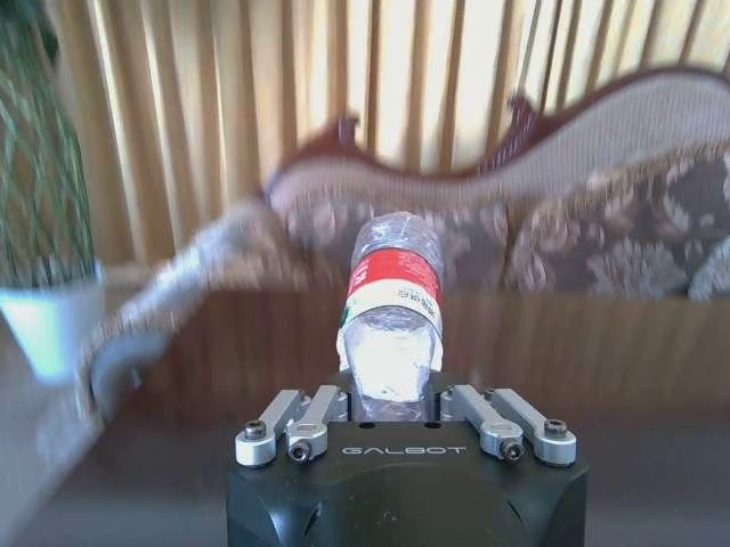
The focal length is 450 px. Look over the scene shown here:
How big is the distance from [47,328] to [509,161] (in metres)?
1.660

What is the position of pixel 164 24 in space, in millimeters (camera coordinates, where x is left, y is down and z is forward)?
(828, -1047, 1826)

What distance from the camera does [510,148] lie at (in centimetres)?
153.1

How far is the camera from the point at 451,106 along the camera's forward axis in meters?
1.968

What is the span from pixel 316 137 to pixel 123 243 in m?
1.254

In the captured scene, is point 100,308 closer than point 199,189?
Yes

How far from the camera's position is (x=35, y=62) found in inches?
53.09

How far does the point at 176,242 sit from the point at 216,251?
1.223 m

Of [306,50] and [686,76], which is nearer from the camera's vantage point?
[686,76]

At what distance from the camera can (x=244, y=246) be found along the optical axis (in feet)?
3.819

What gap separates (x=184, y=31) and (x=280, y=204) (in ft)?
3.218

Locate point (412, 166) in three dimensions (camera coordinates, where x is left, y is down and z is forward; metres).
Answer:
(-0.208, -0.516, 2.055)

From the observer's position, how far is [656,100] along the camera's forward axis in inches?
56.25

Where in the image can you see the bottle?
[394,296]

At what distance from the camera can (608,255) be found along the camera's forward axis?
1.304 metres

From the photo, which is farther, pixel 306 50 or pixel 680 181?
pixel 306 50

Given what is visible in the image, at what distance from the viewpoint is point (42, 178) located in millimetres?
1380

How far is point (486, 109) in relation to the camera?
1.946 metres
